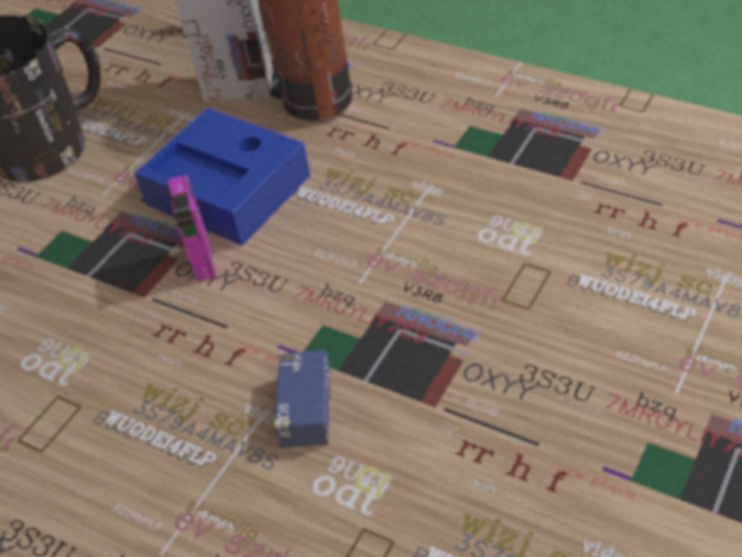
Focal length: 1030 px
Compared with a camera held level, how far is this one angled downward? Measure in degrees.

around 47 deg

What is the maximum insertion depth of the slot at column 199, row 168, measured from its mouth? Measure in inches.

around 0.3 inches

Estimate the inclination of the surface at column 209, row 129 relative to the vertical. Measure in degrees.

around 90 deg

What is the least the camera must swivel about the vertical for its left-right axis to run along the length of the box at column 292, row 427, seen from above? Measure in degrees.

around 90 deg

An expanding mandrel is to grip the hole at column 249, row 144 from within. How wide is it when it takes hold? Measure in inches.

around 0.6 inches

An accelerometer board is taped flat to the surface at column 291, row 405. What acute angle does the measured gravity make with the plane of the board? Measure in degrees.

around 90 deg

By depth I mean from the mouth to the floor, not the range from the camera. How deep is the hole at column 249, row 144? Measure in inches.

around 0.4 inches

